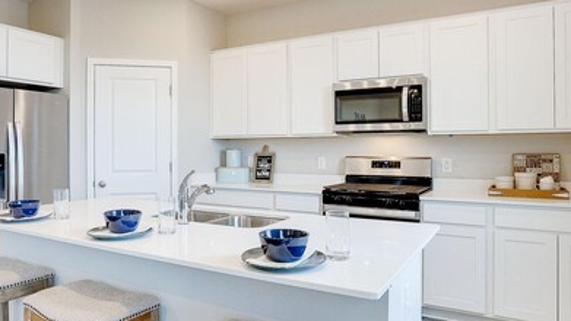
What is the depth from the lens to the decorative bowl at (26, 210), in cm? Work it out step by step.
Edges: (8, 207), (39, 207)
Physical size parallel to the image plane ≈ 15.2 cm
Size in the image = 39 - 8 = 31 px
Focal length ≈ 450 px
Depth = focal length × physical size / size in the image = 450 × 15.2 / 31 = 220.6 cm
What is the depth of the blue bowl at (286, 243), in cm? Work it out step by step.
Edges: (260, 245), (308, 245)
Physical size parallel to the image plane ≈ 14.7 cm
Size in the image = 308 - 260 = 48 px
Depth = focal length × physical size / size in the image = 450 × 14.7 / 48 = 137.8 cm
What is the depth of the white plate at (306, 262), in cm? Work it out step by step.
Edges: (241, 257), (325, 261)
Physical size parallel to the image plane ≈ 26.8 cm
Size in the image = √((325 - 241)² + (261 - 257)²) = 84 px
Depth = focal length × physical size / size in the image = 450 × 26.8 / 84 = 143.6 cm
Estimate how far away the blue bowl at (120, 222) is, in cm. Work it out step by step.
Edges: (103, 214), (142, 214)
Physical size parallel to the image plane ≈ 16.0 cm
Size in the image = 142 - 103 = 39 px
Depth = focal length × physical size / size in the image = 450 × 16.0 / 39 = 184.6 cm
